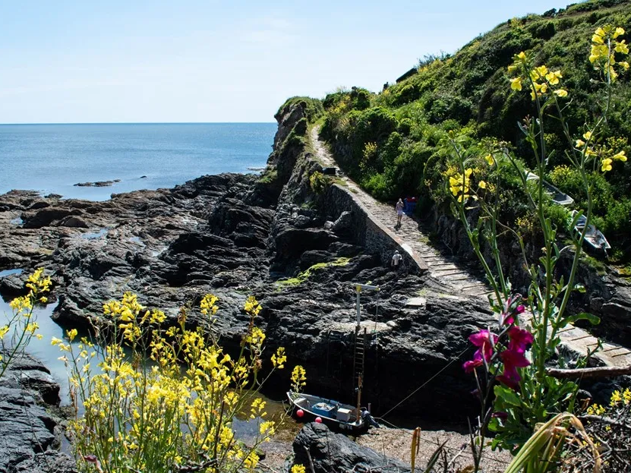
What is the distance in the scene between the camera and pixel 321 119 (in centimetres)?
4232

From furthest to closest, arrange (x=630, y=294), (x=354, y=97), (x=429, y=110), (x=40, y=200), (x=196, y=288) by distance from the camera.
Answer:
1. (x=40, y=200)
2. (x=354, y=97)
3. (x=429, y=110)
4. (x=196, y=288)
5. (x=630, y=294)

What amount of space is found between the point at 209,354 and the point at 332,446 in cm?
758

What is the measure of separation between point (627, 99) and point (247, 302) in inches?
802

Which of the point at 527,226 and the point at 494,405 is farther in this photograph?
the point at 527,226

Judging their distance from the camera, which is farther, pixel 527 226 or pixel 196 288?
pixel 196 288

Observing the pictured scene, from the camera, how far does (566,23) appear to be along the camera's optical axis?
1156 inches

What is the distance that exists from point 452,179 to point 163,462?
2437mm

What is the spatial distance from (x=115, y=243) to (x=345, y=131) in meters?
13.3

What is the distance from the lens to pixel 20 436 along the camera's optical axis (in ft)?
34.7

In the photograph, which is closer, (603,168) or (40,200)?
(603,168)

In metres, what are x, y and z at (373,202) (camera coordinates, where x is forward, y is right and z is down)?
(25.34, 2.42, -1.42)

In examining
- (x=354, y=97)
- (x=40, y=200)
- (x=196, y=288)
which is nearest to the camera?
(x=196, y=288)

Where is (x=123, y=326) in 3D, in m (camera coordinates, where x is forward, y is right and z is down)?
(3.79, -1.20, 0.56)

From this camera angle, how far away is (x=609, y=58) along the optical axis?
10.5 feet

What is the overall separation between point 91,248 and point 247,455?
2659 centimetres

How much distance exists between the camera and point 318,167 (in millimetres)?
30831

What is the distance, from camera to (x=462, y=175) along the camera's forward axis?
12.2ft

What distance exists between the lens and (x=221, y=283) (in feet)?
76.4

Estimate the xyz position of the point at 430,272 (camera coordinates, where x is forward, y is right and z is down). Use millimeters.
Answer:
(18692, 3505, 1091)

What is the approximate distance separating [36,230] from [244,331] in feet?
76.9

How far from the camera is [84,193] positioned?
5965 cm

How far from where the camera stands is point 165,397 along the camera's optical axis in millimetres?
3805
